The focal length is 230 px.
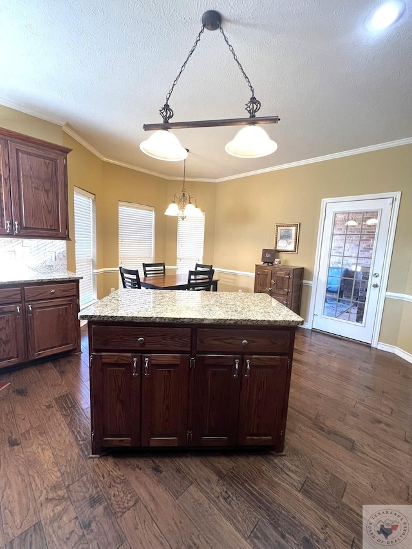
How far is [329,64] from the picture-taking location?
1834mm

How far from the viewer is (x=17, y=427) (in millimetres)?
1722

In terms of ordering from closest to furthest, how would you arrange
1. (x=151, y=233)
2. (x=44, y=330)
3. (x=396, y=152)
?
1. (x=44, y=330)
2. (x=396, y=152)
3. (x=151, y=233)

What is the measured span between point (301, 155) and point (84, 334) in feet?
14.4

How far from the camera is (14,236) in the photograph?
8.07 ft

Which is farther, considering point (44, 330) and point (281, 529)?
point (44, 330)

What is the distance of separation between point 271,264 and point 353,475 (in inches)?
122

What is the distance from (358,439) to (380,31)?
9.45 ft

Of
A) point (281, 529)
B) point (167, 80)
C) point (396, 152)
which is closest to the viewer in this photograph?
point (281, 529)

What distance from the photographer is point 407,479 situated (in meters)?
1.45

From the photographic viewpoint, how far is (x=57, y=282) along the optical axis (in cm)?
261

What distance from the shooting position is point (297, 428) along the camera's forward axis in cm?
183

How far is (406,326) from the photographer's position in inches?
122

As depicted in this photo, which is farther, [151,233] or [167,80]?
[151,233]

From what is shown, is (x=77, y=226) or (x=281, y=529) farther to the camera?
(x=77, y=226)

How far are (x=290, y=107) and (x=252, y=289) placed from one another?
326 cm

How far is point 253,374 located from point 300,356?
187cm

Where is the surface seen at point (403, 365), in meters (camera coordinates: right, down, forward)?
(2.50, 1.15, 2.89)

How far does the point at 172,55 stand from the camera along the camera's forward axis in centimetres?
180

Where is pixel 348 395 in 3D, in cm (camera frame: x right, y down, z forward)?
(141, 120, 226)

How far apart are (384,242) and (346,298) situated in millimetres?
973

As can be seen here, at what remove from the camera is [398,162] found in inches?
120

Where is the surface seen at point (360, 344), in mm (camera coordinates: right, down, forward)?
(2343, 1066, 3475)
